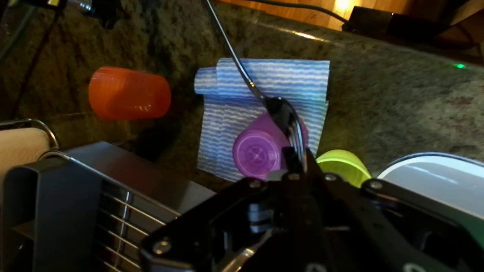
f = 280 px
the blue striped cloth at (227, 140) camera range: 37.6 cm
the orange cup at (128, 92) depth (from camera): 35.7 cm
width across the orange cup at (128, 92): 6.8 cm
